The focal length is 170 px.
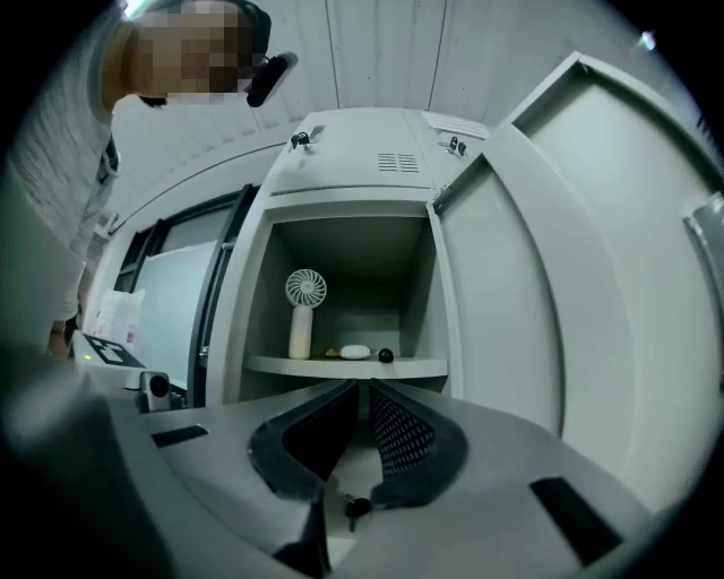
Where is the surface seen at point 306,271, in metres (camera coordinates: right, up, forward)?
(-0.088, 0.032, 0.259)

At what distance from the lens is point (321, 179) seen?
240 mm

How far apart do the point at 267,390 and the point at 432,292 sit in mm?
344

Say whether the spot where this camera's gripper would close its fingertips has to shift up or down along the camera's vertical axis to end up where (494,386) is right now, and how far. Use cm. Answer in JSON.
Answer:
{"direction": "down", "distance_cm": 3.2}

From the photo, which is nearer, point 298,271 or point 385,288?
point 298,271

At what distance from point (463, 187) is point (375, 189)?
12.1cm

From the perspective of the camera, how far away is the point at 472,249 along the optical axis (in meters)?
0.167

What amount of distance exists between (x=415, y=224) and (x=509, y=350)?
254mm

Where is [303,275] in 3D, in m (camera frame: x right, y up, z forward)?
(-0.091, 0.027, 0.255)

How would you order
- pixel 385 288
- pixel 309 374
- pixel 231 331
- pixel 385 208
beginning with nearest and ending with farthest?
pixel 231 331, pixel 309 374, pixel 385 208, pixel 385 288

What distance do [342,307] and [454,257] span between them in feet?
1.438

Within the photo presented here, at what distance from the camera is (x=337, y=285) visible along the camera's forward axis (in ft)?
1.897

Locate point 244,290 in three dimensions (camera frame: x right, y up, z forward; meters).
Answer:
(-0.152, 0.003, 0.195)

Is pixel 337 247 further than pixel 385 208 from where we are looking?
Yes

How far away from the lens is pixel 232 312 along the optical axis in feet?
0.569

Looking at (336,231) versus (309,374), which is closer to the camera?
(309,374)

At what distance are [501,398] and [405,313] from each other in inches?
14.55

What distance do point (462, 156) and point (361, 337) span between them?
0.538m

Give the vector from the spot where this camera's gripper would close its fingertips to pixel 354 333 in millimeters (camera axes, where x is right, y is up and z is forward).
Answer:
(-18, -80, 443)

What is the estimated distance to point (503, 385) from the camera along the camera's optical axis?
112 mm

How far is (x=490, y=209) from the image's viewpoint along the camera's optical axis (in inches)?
5.56

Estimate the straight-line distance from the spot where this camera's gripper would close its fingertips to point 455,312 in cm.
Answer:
12.0

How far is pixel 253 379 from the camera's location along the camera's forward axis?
9.21 inches

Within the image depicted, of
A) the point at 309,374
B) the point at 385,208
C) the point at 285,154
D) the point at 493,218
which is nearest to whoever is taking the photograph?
the point at 493,218

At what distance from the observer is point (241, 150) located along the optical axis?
103.6 centimetres

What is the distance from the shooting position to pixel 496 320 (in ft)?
0.435

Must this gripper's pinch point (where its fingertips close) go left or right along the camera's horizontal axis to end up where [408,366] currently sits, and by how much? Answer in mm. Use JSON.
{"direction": "right", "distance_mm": 66}
